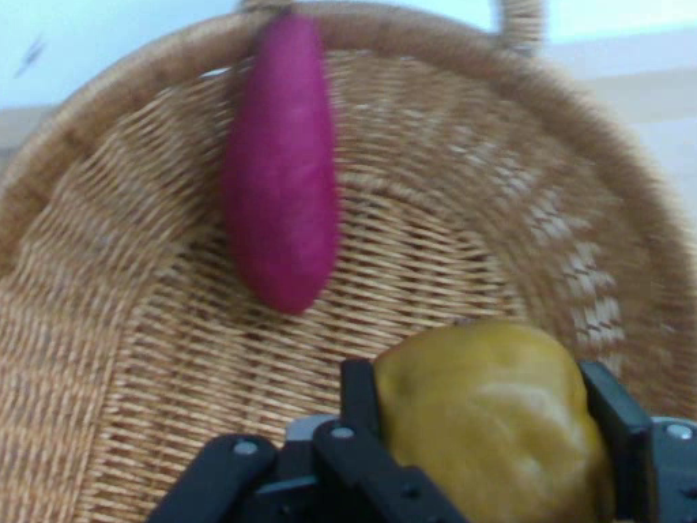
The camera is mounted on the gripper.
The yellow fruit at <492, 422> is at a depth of 15 centimeters.
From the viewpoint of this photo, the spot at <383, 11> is 31 centimeters away.
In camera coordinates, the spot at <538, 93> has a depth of 30 centimeters.
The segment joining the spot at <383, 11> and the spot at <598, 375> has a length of 19 centimeters.
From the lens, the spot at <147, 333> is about 35 centimeters away.
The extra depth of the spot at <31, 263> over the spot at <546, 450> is 17 centimeters.
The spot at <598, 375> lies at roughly 17 centimeters from the camera.
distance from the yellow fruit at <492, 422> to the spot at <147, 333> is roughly 23 centimeters
